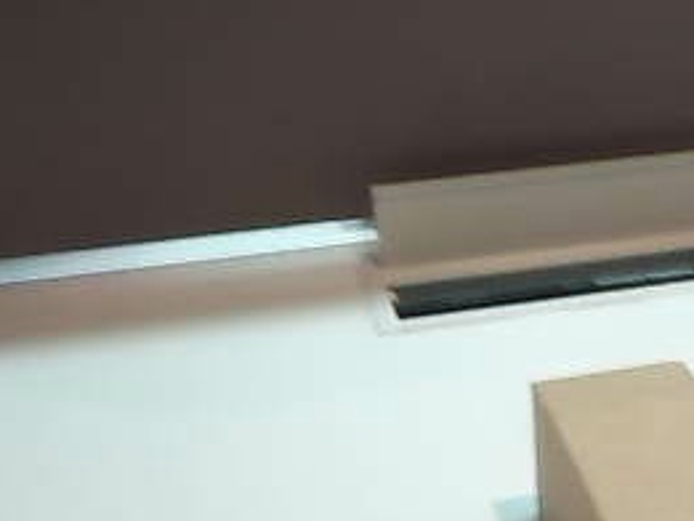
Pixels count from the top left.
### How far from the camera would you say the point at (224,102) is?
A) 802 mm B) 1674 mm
A)

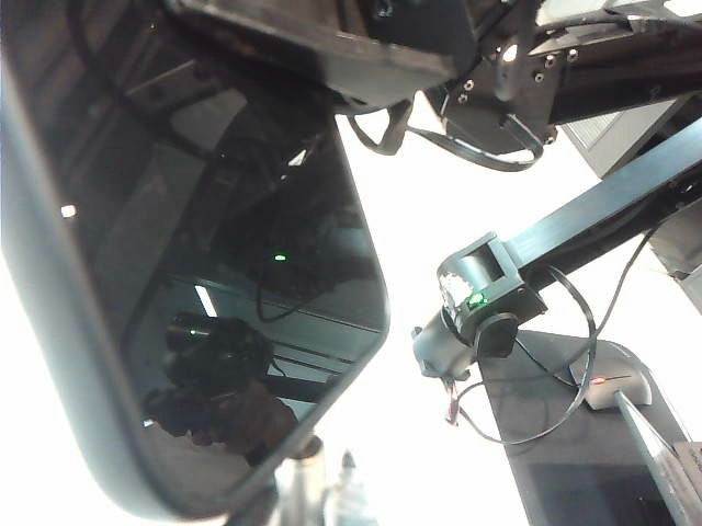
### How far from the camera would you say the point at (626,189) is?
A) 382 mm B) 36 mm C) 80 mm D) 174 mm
A)

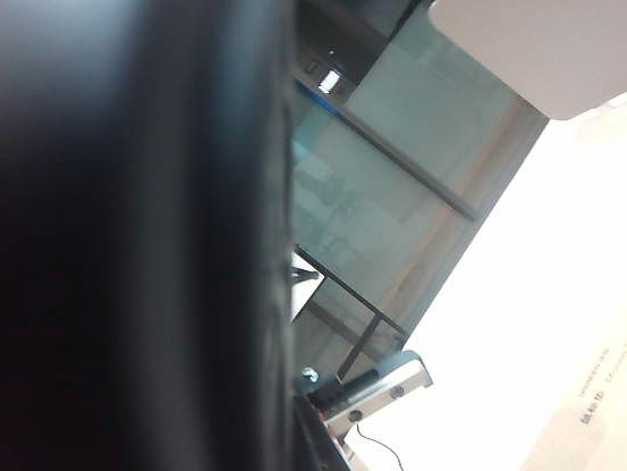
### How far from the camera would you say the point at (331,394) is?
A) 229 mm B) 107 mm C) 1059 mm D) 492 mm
A)

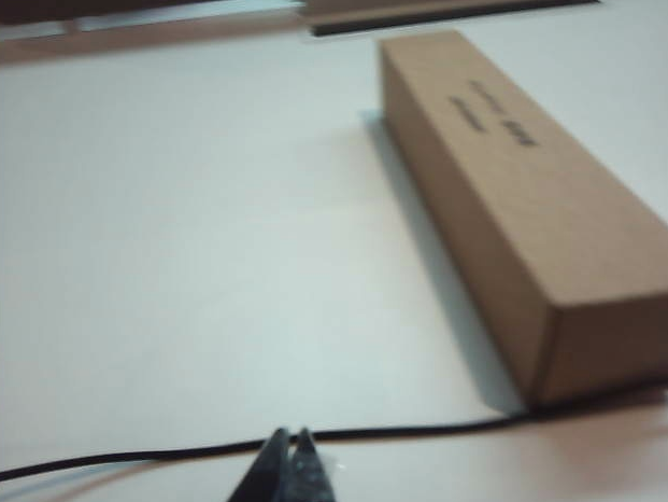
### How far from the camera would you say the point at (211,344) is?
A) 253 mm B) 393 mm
A)

